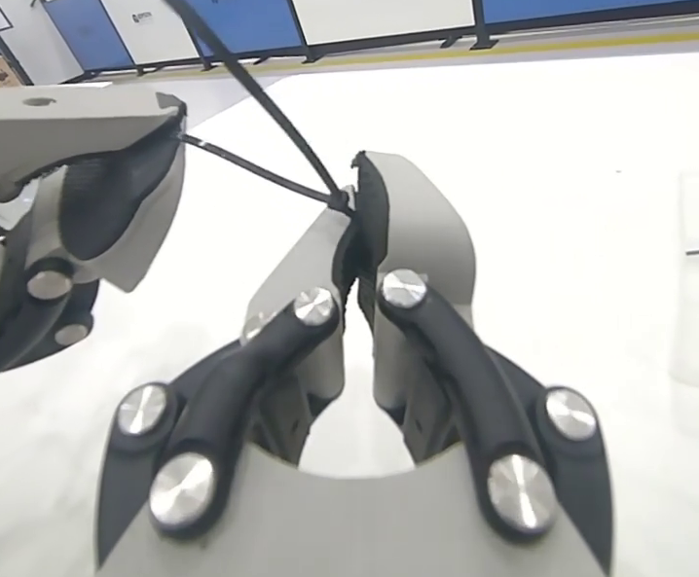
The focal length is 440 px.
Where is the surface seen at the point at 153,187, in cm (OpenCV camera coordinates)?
(-4.8, -2.6, 10.9)

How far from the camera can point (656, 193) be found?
10.01 inches

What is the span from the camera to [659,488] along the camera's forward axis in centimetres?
16.5

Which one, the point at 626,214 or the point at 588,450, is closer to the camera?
the point at 588,450

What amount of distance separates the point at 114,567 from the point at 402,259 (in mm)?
66

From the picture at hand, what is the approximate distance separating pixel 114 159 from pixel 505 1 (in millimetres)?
2100

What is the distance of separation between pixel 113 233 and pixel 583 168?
0.301 meters

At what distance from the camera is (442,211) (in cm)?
10.3

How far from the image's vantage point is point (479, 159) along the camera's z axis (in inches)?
13.38

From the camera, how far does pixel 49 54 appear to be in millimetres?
3520

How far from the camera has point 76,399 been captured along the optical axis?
0.969 ft

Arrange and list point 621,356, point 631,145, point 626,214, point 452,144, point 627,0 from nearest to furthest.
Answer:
point 621,356, point 626,214, point 631,145, point 452,144, point 627,0

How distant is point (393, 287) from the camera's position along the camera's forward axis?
0.090 meters

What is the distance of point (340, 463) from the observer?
0.212 m

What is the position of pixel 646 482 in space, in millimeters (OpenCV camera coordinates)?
(108, 67, 168)

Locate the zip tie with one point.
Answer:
(247,75)

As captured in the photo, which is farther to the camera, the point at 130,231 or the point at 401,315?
the point at 130,231

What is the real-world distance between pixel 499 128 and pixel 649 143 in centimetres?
12.2
